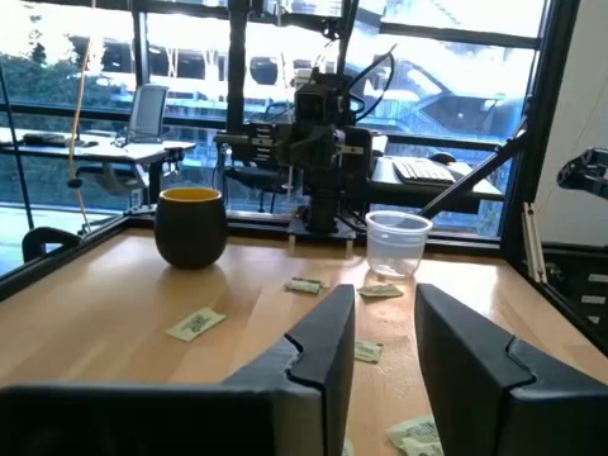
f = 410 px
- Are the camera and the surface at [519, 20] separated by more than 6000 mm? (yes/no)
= No.
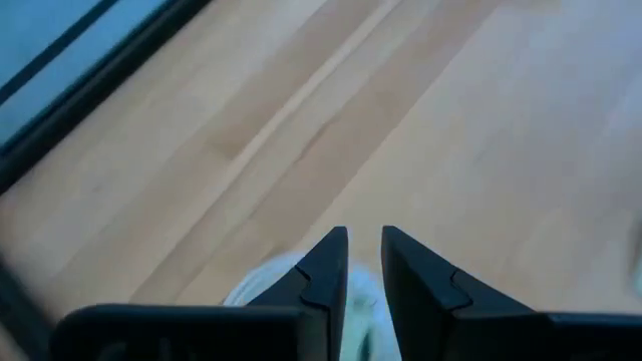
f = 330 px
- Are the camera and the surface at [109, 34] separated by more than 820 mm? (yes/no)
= No.
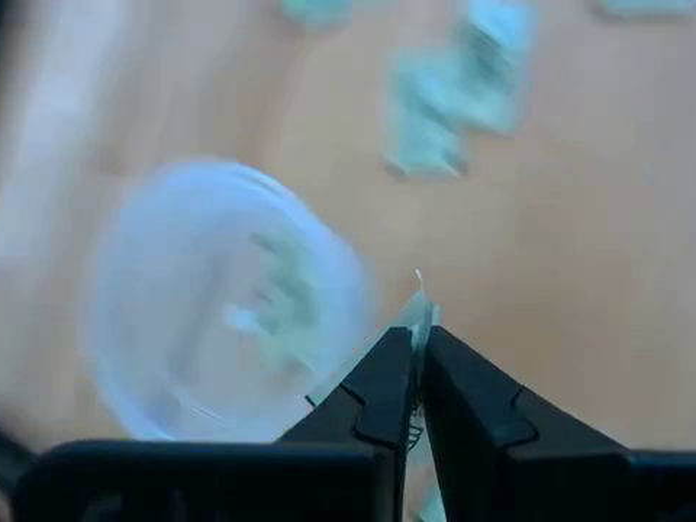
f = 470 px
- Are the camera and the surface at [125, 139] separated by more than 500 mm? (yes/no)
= No.
